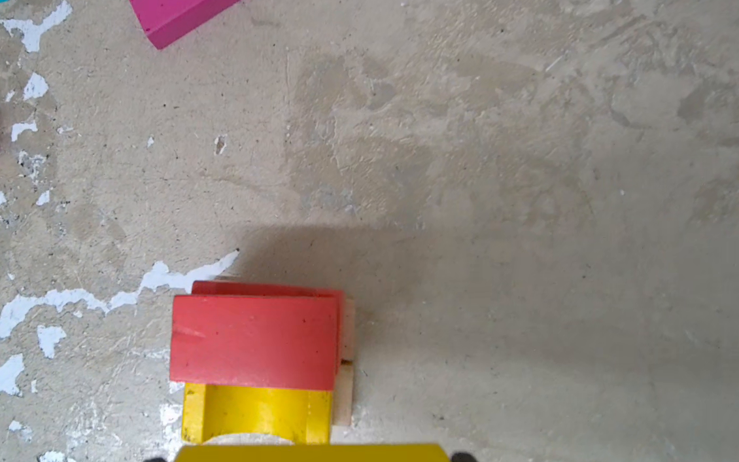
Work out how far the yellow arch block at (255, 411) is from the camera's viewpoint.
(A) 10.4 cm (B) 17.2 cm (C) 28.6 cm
B
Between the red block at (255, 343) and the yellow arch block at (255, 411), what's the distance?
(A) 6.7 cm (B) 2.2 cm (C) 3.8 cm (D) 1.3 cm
C
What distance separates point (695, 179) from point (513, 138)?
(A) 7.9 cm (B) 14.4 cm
A
